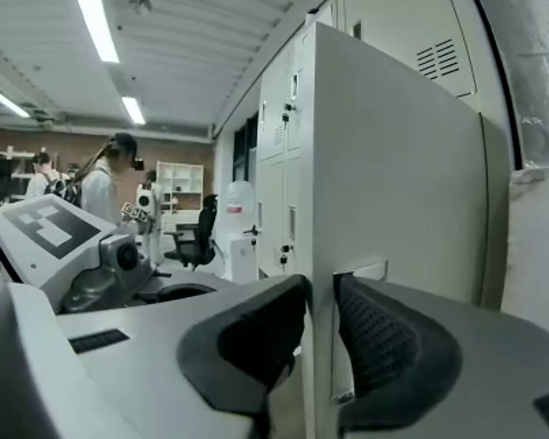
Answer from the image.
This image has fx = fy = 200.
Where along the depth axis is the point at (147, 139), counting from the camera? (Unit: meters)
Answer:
about 4.66 m
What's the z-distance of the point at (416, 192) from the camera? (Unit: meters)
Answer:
about 0.12 m
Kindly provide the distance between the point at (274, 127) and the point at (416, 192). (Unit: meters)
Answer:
about 0.74 m
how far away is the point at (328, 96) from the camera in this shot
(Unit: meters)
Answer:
about 0.10 m
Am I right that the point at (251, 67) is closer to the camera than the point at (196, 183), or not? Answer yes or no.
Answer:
yes
